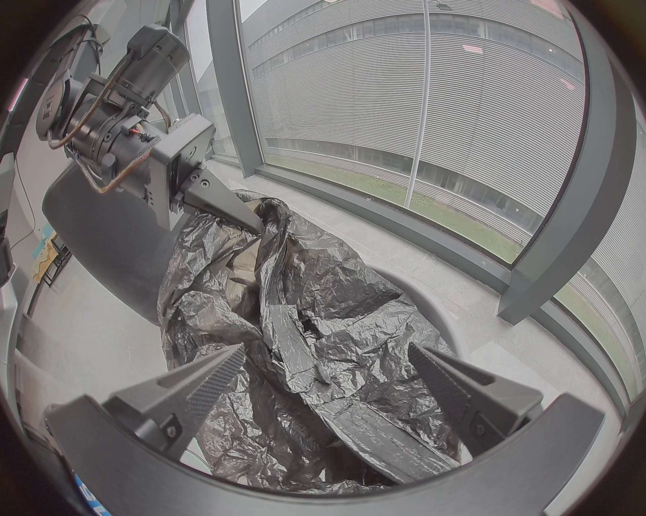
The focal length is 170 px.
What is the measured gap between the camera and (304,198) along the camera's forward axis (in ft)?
2.441

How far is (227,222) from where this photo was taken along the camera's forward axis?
0.132 metres

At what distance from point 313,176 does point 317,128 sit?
8.69 inches

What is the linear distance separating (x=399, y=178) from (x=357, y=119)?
0.239 m

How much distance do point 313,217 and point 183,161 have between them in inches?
22.74

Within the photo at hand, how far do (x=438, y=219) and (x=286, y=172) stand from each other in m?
0.779

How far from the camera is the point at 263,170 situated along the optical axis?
0.965 m

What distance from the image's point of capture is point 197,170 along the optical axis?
0.360 ft

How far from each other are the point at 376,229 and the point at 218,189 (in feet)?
1.701

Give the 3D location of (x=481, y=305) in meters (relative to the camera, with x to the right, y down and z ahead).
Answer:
(0.408, 0.121, 0.342)

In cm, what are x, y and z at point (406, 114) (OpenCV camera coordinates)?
(22.7, -39.2, 35.9)

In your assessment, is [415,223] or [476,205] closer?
[476,205]

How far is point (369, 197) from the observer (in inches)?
24.36

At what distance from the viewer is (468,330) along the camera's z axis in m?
0.316

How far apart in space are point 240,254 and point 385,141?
54.2cm

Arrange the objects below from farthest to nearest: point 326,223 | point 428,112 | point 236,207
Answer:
1. point 326,223
2. point 428,112
3. point 236,207

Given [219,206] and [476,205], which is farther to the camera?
[476,205]

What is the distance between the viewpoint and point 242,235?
14.1 centimetres

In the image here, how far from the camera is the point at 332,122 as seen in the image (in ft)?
1.762

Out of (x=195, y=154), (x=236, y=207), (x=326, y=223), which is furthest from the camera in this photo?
(x=326, y=223)

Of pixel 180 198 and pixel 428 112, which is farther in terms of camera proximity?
pixel 428 112

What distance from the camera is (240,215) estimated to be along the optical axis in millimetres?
132

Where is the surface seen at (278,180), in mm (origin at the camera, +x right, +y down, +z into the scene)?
(-240, -425, 888)
